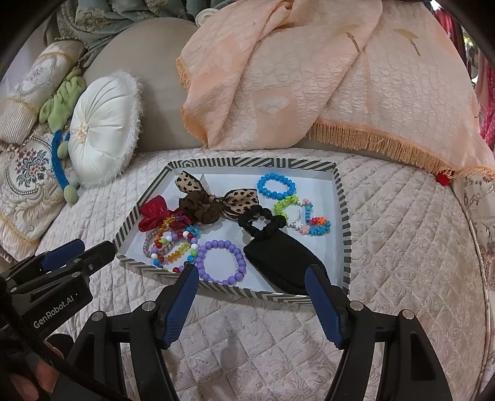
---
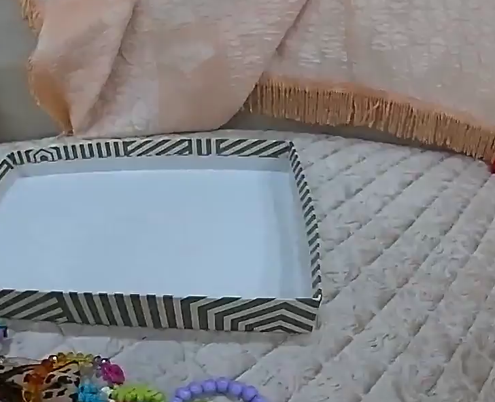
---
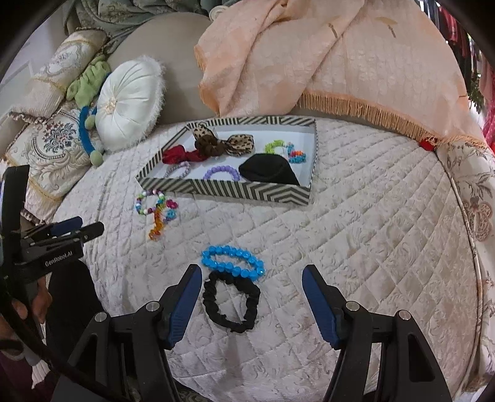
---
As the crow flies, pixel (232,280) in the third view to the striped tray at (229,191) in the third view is 135 millimeters.
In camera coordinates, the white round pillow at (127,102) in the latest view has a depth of 455 millimeters.
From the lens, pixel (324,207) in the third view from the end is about 275 millimeters away.
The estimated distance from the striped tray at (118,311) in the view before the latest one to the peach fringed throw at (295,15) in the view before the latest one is 388 millimeters.
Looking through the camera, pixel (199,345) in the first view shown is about 171 millimeters away.
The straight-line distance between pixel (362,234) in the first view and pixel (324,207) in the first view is 72 millimeters.
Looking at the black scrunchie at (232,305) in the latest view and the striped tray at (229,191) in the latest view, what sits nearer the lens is the black scrunchie.
